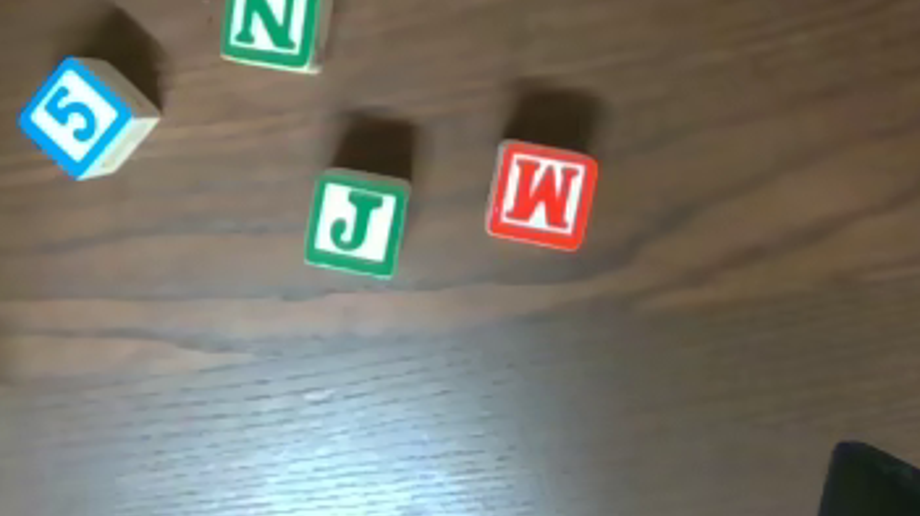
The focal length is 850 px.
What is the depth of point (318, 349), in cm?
31.5
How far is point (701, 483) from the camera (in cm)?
30.7
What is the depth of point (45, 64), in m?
0.311
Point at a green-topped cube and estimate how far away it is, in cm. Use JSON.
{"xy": [276, 22], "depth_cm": 27.0}
